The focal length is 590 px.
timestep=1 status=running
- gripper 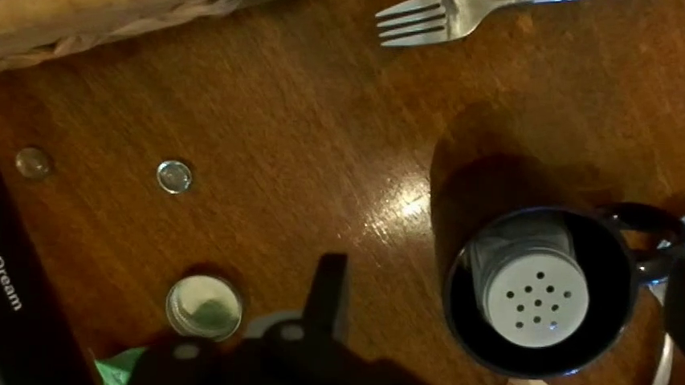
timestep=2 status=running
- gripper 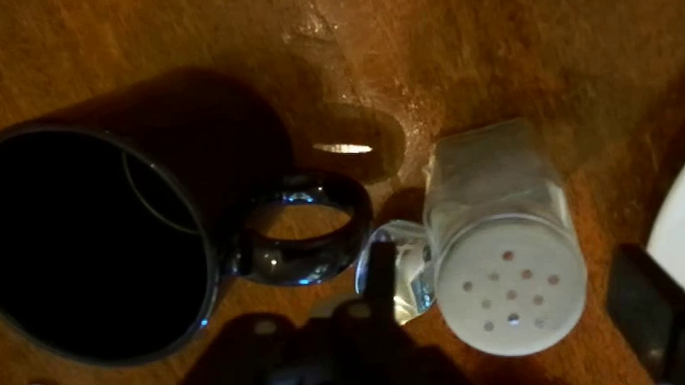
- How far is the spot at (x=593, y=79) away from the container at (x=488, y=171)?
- 7.7 cm
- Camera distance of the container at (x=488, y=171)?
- 18.6 cm
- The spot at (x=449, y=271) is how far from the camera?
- 15.0 cm
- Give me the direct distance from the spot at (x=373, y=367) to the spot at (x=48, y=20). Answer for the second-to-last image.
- 16.9 cm
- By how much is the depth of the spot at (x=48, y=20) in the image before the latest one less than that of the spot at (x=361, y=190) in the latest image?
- 3.5 cm
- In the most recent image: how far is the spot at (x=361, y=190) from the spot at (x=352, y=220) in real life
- 3.4 cm
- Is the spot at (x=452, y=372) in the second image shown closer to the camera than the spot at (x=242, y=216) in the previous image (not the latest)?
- yes
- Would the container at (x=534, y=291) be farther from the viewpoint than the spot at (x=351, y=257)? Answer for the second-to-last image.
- no
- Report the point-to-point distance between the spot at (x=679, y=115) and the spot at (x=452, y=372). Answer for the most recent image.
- 18.7 cm
